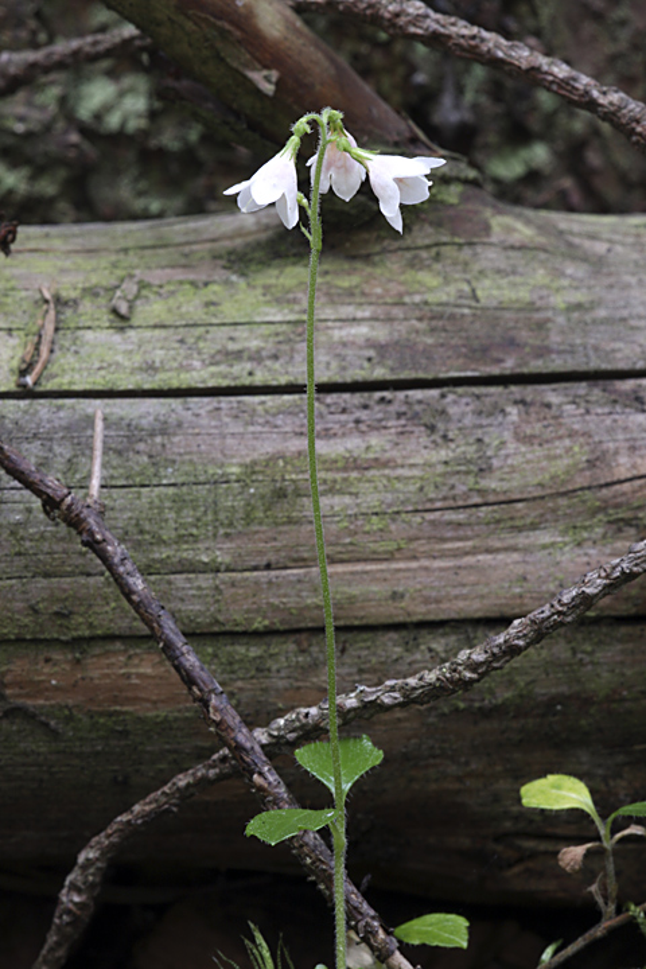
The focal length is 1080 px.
End to end, the thin twig at pixel x=96, y=462 spans about 1.5 cm.
The maximum extent of the broad green leaf at pixel x=287, y=822 is roughly 1.1 cm.
The longest side of the linnaea borealis plant at pixel x=285, y=195 is approximately 10.1 cm.
The length of the brown branch stub at pixel x=39, y=345 is about 1.6 cm.
